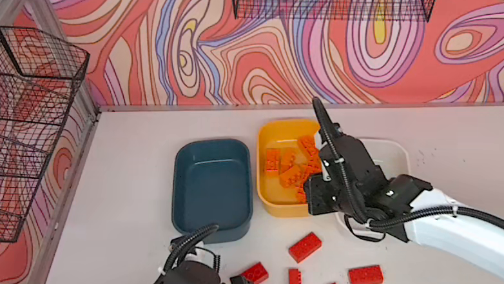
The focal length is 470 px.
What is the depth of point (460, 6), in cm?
106.0
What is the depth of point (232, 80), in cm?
122.5
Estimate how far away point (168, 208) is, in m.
0.96
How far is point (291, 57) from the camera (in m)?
1.18
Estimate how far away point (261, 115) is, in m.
1.27
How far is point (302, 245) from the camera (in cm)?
97.5
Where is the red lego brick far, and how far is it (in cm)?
(301, 248), 97.1 cm
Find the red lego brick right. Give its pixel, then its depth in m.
(369, 275), 0.927 m
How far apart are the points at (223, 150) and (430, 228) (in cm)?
60.0
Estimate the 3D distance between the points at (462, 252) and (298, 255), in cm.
44.6
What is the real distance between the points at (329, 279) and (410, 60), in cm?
59.5
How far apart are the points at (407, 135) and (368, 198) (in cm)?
57.6
